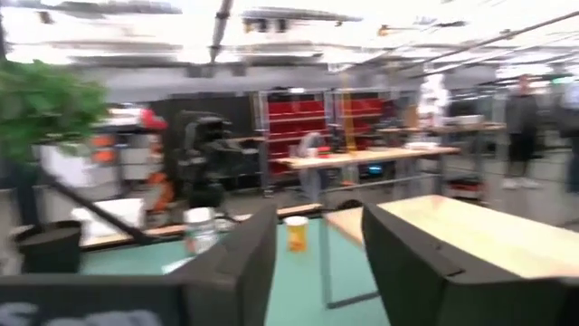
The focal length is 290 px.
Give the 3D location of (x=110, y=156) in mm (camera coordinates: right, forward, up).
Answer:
(-1497, 2415, 71)

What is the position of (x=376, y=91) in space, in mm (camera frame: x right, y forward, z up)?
(1383, 4696, 1185)

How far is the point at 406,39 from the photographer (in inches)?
178.22

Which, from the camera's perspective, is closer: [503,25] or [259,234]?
[259,234]

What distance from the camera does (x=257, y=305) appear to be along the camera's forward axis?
73 mm

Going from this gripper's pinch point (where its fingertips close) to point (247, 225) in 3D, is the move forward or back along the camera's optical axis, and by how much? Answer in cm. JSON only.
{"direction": "back", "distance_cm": 2.6}

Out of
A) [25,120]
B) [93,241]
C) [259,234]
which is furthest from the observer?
[93,241]

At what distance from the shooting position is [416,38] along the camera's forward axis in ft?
14.78

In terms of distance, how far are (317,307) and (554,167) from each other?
4869 millimetres

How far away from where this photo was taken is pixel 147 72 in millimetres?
4341

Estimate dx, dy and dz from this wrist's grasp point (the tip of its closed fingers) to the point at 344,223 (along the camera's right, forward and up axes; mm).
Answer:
(58, 265, -56)

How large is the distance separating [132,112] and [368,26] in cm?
358.4

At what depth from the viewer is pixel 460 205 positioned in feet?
1.32

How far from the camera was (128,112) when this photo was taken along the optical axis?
8.158 feet

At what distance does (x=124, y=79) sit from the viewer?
14.024 feet

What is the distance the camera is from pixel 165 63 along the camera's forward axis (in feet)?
14.44

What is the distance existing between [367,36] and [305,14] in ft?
3.81

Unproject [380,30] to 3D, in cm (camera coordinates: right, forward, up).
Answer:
(137.4, 446.0, 205.9)

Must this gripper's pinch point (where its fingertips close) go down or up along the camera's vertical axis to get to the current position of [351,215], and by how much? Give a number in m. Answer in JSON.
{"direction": "down", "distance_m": 0.051}

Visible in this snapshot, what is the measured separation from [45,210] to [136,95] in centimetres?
422.7

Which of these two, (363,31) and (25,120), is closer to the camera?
(25,120)

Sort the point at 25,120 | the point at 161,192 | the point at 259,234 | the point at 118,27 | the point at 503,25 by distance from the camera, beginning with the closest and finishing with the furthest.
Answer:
the point at 259,234 < the point at 25,120 < the point at 161,192 < the point at 118,27 < the point at 503,25

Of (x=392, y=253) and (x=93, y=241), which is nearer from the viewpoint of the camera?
(x=392, y=253)

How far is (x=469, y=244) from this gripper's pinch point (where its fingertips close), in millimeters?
250

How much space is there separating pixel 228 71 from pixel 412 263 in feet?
15.84

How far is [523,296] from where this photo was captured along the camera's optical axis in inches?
1.58

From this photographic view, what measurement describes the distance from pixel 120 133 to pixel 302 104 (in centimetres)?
247.7
